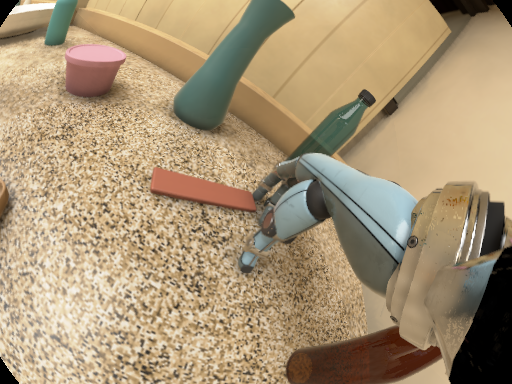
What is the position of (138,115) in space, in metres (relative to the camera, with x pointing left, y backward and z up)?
(0.168, -0.209, 0.109)

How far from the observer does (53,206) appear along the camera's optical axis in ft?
0.265

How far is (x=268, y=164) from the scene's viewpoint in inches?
13.92

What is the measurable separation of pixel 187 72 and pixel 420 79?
1003mm

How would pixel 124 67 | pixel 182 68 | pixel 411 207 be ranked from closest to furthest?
1. pixel 411 207
2. pixel 124 67
3. pixel 182 68

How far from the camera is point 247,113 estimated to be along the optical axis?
41.2 centimetres

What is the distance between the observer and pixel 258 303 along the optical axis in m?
0.151

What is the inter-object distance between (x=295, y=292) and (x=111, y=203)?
20.9 cm

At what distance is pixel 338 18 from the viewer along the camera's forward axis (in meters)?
0.450

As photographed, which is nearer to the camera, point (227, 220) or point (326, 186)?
point (326, 186)

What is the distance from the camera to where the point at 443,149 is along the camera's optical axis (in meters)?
0.327

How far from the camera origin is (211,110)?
26.0cm

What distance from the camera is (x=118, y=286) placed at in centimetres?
9.0

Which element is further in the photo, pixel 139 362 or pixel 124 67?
pixel 124 67

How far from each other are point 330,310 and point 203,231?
195mm

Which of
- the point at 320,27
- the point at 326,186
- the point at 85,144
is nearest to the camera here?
the point at 326,186

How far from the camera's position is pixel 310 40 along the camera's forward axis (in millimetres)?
539

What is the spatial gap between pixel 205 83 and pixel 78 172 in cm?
20.8

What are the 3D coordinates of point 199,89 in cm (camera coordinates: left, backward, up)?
(8.5, -23.7, 15.4)

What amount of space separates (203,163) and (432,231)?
0.239 m

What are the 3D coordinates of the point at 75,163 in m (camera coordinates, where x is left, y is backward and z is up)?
(0.171, -0.113, 0.027)

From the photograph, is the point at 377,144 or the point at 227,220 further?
the point at 377,144

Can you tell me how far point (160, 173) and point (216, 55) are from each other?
0.192m
